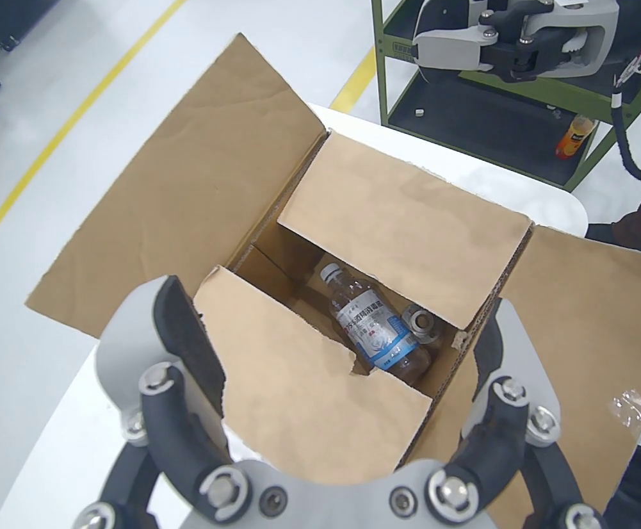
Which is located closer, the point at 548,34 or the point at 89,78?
the point at 548,34

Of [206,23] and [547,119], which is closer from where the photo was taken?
[547,119]

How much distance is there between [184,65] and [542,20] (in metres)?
2.04

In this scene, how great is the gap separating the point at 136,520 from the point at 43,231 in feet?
6.58

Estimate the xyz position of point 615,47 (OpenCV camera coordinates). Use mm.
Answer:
(186, -140, 173)

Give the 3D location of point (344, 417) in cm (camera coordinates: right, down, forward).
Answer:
(1.9, 12.3, 23.7)

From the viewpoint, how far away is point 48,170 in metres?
1.71

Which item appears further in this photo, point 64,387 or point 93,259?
point 64,387

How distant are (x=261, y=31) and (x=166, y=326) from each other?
2.08m

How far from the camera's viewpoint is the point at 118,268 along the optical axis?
0.28m

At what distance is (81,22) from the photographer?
2.24m

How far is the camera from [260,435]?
25.5cm

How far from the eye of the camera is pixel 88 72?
6.426 feet

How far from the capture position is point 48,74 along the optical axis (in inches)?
81.80

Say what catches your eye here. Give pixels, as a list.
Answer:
- green metal cart (403, 49)
- clear labelled plastic bottle (373, 333)

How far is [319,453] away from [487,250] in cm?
22.8

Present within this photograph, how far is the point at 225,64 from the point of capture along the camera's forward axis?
30.0 centimetres

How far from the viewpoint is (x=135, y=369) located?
0.09 meters
